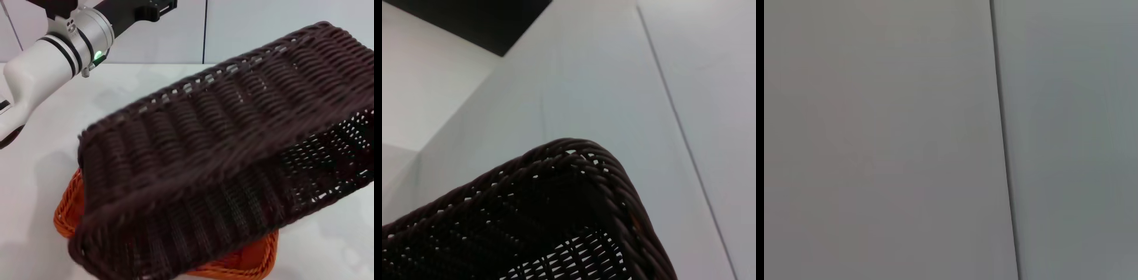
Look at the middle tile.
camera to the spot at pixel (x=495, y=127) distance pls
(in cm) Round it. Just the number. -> 129
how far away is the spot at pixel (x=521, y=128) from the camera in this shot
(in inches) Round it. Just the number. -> 45
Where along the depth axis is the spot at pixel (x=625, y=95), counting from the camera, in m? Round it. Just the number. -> 0.83
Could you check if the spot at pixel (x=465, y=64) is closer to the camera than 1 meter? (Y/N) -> N.
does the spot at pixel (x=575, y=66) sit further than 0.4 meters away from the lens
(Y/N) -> Y.
